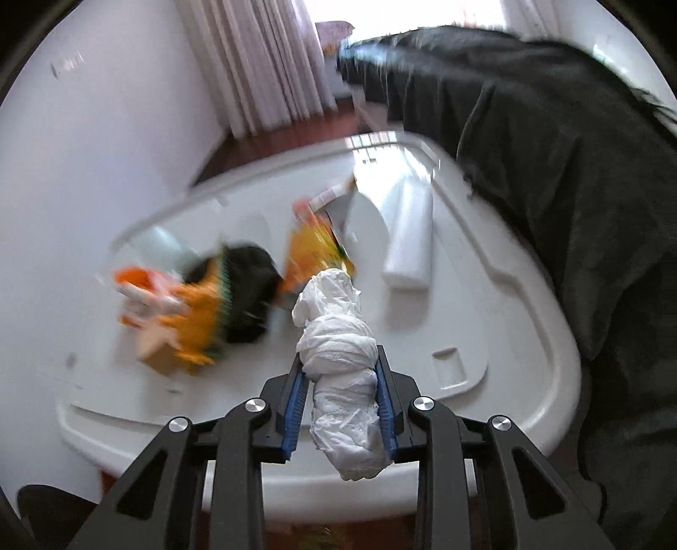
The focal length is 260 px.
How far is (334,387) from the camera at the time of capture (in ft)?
0.31

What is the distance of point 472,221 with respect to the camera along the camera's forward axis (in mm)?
223

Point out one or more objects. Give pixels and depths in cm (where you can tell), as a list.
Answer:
- white table (486,322): 17.3 cm
- dark cloth (550,148)
- curtain (262,63)
- crumpled white tissue wad (339,338): 9.9 cm
- white roll (408,236): 20.6 cm

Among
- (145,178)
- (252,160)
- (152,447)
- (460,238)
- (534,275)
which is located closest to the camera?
(152,447)

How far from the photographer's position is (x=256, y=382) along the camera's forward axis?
0.18 metres

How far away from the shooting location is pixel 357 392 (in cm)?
9.3

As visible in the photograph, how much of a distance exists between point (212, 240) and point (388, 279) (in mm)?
238

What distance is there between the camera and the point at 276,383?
93 mm

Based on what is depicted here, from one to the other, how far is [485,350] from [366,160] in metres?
0.29

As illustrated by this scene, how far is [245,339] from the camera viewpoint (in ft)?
0.65

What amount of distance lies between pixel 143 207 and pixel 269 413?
1.15 meters

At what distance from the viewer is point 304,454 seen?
146 millimetres

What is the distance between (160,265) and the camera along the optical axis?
0.26 meters

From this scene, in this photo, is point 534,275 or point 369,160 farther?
point 369,160

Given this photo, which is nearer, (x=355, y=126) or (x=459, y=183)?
(x=459, y=183)

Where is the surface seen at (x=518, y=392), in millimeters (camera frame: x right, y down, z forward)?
(119, 68, 137)

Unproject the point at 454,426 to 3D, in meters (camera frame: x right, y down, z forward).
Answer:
(0.033, 0.039, 0.064)

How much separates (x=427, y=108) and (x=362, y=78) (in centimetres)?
50.3
